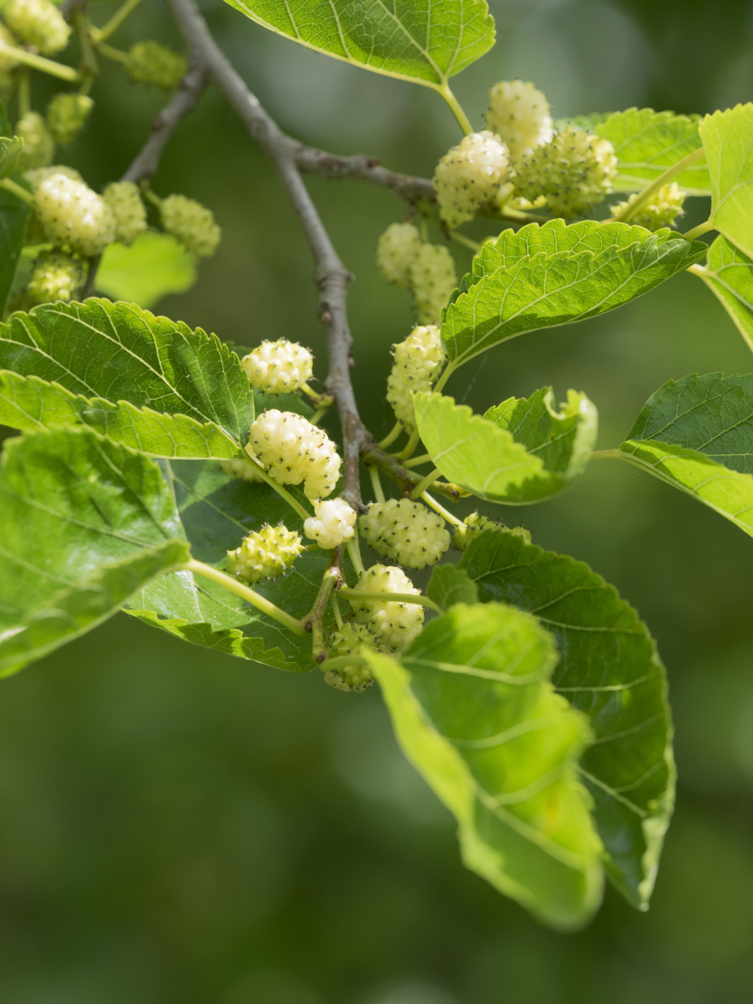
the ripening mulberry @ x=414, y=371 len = 2.0 cm
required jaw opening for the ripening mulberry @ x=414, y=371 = 0.9 cm
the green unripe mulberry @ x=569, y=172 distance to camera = 26.4 cm
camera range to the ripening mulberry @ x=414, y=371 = 25.3 cm
